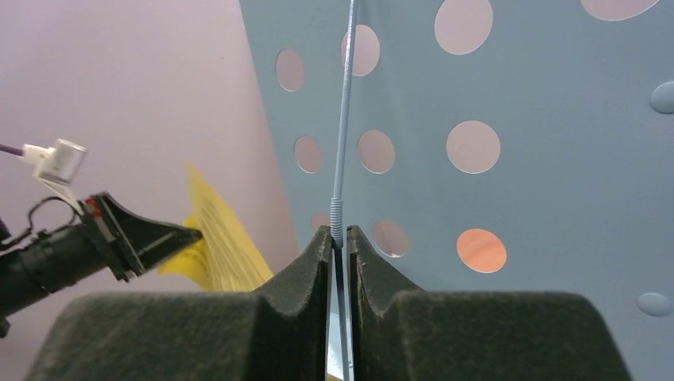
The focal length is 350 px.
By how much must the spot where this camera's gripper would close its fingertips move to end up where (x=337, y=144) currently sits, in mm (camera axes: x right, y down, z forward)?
(-1, -39, 12)

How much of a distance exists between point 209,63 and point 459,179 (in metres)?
0.760

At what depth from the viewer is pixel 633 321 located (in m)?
0.114

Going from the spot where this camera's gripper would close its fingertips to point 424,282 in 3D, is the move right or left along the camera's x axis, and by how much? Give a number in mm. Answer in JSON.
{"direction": "right", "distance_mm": 40}

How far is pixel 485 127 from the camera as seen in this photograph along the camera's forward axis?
12.3 cm

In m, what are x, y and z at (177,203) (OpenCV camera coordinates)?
(-0.357, 0.016, 0.741)

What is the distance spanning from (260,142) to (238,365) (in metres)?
0.837

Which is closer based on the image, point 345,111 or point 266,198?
point 345,111

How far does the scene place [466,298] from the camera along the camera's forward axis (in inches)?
1.33

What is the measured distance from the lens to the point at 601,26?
0.095m

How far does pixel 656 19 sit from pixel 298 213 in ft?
0.548

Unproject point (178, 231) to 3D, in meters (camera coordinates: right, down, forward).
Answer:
(-0.200, 0.043, 0.417)

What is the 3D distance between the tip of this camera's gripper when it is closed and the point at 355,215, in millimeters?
26

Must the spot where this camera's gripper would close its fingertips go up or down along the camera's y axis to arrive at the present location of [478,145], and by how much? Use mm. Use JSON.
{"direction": "up", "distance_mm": 34}

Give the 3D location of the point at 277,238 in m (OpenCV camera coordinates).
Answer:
(-0.169, 0.109, 0.889)

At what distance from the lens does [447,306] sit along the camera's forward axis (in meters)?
0.033

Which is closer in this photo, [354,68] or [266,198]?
[354,68]

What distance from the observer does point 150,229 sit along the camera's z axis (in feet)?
1.288

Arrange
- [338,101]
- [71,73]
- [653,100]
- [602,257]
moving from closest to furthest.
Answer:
[653,100] < [602,257] < [338,101] < [71,73]

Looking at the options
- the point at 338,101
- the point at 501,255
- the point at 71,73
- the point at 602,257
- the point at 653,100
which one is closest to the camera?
the point at 653,100

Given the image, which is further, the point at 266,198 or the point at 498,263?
the point at 266,198

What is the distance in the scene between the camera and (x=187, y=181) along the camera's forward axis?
74.7cm

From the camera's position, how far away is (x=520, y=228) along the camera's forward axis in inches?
4.98

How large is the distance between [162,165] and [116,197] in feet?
0.346

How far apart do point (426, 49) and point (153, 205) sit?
0.731 meters

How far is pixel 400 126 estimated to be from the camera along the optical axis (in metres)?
0.143

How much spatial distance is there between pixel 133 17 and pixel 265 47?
0.673 metres
